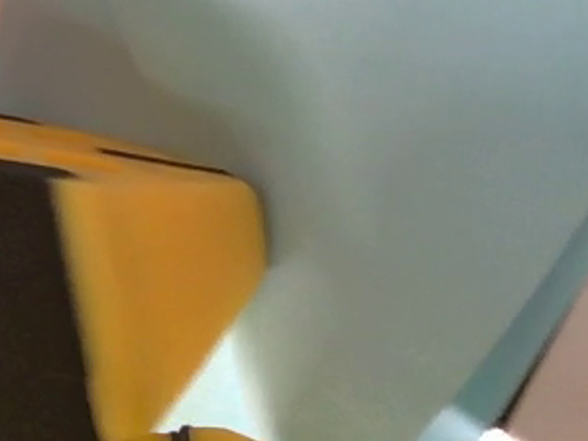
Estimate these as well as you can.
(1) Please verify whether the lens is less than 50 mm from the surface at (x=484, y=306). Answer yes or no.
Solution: No.
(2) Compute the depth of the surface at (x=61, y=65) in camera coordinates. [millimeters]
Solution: 129 mm.
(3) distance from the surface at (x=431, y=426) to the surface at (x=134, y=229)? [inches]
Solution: 2.0 in.
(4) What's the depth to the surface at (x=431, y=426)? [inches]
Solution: 4.3 in.
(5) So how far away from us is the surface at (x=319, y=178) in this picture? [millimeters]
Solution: 110 mm.
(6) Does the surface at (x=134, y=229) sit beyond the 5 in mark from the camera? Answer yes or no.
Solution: No.
